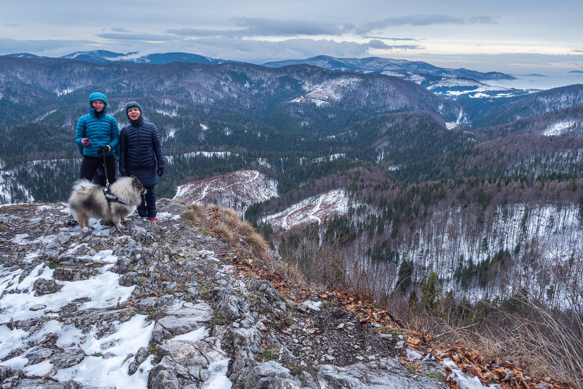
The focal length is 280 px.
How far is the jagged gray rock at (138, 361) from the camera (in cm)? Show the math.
Endpoints: (146, 347), (129, 374)
Physical span ≈ 38.1 cm
Span in the image = √((146 − 129)² + (374 − 347)²) = 32 px
Distance from the camera = focal length × physical span ÷ span in the image = 280 × 38.1 ÷ 32 = 333.4 cm
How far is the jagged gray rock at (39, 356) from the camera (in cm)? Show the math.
Endpoints: (28, 359), (55, 350)
Physical span ≈ 35.1 cm
Span in the image = √((55 − 28)² + (359 − 350)²) = 28 px
Distance from the camera = focal length × physical span ÷ span in the image = 280 × 35.1 ÷ 28 = 351.0 cm
